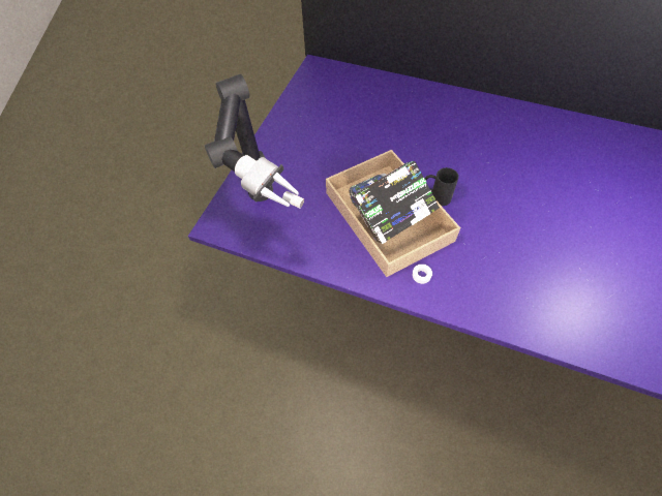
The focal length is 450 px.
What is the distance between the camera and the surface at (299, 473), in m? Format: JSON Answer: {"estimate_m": 1.85}
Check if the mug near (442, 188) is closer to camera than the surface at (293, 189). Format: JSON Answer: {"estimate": false}
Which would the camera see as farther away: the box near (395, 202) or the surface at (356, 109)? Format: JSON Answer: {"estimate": "surface at (356, 109)"}
